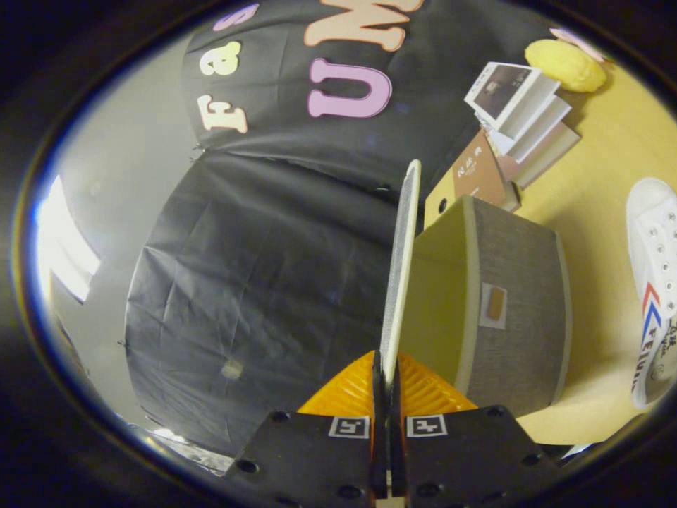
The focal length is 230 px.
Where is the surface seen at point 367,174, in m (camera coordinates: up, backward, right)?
(0.432, -1.035, 0.121)

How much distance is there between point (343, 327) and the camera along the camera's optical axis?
892 mm

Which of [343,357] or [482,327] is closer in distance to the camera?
[482,327]

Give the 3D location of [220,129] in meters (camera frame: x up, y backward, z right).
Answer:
(0.799, -1.003, -0.726)

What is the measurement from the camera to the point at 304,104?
746 millimetres

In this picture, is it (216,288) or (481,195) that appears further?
(216,288)

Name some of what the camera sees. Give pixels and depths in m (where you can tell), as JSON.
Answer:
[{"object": "white shoe", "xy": [664, 282]}, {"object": "storage box", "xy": [495, 310], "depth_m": 0.159}, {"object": "yellow table", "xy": [608, 190]}]

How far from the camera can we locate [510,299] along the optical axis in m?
0.165

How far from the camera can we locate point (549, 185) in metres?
0.234

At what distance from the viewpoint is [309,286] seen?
0.958 metres

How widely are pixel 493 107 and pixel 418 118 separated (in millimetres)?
471

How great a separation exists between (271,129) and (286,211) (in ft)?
1.588

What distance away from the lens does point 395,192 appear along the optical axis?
41.41 inches

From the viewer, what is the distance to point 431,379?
92 millimetres

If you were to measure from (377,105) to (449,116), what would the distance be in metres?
0.258

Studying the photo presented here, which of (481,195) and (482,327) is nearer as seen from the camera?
(482,327)

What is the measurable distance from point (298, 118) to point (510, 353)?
3.602 feet

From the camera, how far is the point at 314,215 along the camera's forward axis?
42.68 inches
